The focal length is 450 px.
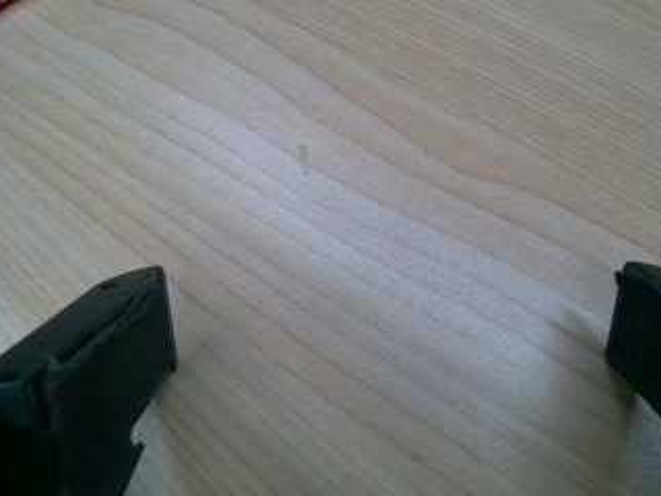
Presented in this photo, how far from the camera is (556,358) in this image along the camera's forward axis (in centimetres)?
9.9

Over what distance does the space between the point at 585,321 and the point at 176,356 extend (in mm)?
94

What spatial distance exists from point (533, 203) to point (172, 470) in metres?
0.106

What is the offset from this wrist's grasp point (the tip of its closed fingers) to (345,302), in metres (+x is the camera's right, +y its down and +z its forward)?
(-0.011, 0.007, -0.005)

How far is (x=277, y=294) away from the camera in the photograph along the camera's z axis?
109mm

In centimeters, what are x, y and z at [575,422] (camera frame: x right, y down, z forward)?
(5.2, 3.7, 9.3)

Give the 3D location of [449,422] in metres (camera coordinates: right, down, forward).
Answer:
(0.026, 0.037, 0.095)

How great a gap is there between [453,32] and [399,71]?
2.5 centimetres

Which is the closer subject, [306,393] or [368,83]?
[306,393]

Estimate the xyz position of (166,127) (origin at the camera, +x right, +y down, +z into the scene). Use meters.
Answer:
(-0.047, -0.035, 0.130)

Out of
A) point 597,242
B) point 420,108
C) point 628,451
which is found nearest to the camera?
point 628,451

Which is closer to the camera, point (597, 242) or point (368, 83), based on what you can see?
point (597, 242)

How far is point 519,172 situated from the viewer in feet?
0.393

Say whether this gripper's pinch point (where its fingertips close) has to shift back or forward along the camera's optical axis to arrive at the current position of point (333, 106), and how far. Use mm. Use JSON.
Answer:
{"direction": "forward", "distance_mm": 20}

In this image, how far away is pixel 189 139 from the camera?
12.8 centimetres

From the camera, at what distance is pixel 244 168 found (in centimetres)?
12.4

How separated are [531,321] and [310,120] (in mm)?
80

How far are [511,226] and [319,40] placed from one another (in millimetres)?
85

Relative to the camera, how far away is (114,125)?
13.1 centimetres

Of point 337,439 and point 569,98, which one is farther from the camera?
point 569,98

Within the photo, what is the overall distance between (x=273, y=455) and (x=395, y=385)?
0.097 feet

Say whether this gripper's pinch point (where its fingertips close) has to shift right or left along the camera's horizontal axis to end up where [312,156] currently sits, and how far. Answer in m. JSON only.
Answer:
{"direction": "left", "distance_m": 0.019}

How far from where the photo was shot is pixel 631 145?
0.122 meters

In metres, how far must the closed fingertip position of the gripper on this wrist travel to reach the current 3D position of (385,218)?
0.015

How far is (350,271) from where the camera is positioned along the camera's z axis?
110mm

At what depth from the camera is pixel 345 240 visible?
0.373 feet

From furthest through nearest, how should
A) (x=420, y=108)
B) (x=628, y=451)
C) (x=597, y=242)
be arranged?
(x=420, y=108) → (x=597, y=242) → (x=628, y=451)
